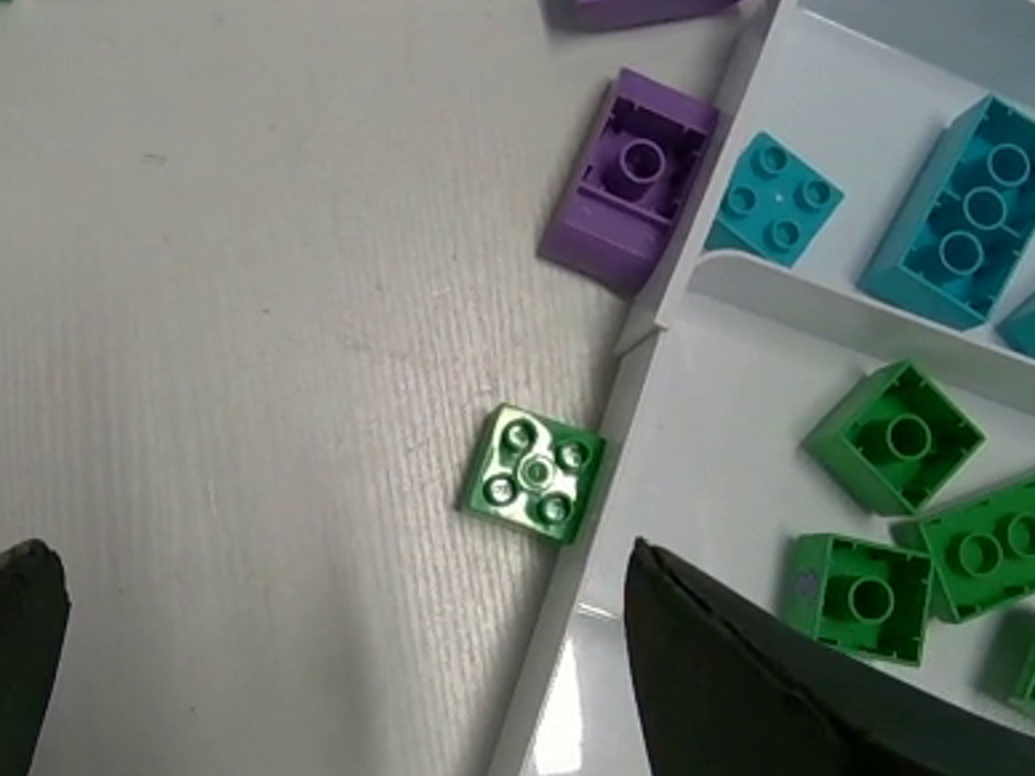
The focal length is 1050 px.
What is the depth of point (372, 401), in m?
0.31
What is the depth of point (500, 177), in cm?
32.1
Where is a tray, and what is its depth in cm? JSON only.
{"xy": [876, 38], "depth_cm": 33.1}
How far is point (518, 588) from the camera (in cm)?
30.6
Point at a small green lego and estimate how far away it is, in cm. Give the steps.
Pixel: (537, 465)
Edge pixels: (516, 522), (551, 419)
Apparent size = √((551 − 516)² + (522 − 419)²) = 109 px
Real size ≈ 3.1 cm
Depth = focal length × real size ÷ apparent size = 1050 × 3.1 ÷ 109 = 29.9 cm
